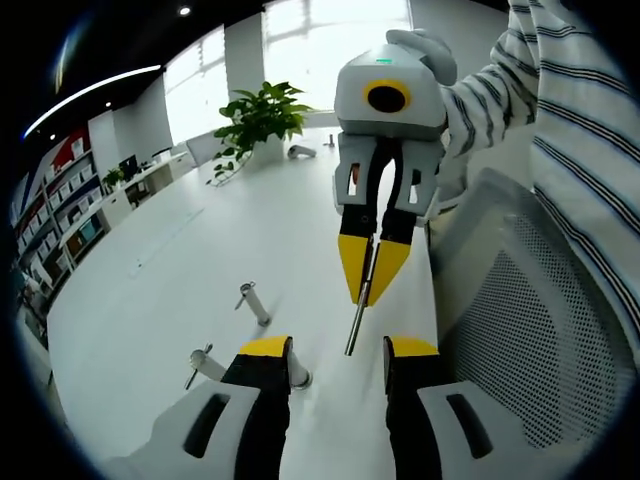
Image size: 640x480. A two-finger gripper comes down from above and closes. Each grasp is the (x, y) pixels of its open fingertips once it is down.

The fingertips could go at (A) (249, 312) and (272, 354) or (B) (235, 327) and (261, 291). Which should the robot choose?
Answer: B

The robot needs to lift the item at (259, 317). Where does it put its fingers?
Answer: [[234, 329], [267, 290]]

